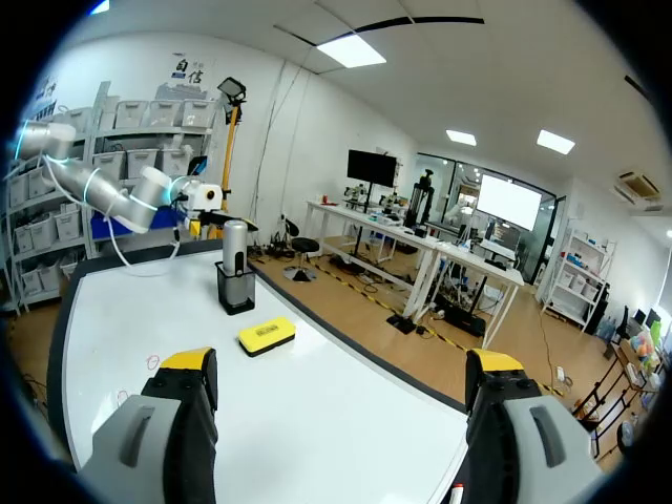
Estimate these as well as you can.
(1) Depth to the spot at pixel 337,142, please. [centimetres] Leave out the unit.
Solution: 321
(2) Say whether the spot at pixel 494,152 sits closer to the lens than the spot at pixel 415,328 does. Yes or no?
Solution: no
(3) Is the spot at pixel 349,70 or is the spot at pixel 395,393 the farther one from the camera?
Solution: spot at pixel 349,70
(4) Estimate the real-world distance between the spot at pixel 500,100 and the spot at pixel 390,101. [centimetres] Leave out the unit.
Solution: 192
